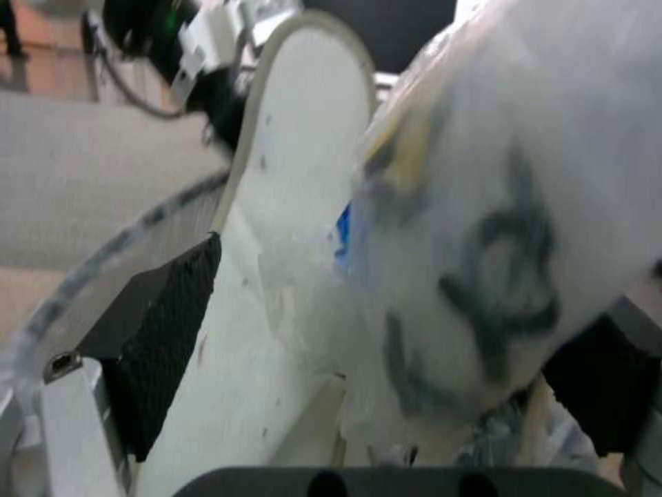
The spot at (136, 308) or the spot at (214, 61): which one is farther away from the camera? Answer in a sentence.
Depth comparison of the spot at (136, 308) and the spot at (214, 61): the farther is the spot at (214, 61).
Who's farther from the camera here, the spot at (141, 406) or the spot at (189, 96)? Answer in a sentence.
Of the spot at (141, 406) and the spot at (189, 96), the more remote from the camera is the spot at (189, 96).
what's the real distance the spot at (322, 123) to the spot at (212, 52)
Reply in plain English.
Straight-line distance, the spot at (322, 123) to the spot at (212, 52): 0.077 m.
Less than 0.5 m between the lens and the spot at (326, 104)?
yes
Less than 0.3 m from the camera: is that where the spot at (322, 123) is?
yes
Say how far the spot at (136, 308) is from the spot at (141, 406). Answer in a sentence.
The spot at (136, 308) and the spot at (141, 406) sit about 0.018 m from each other.
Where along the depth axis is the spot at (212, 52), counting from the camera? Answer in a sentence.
In this image, the depth of the spot at (212, 52) is roughly 0.213 m.
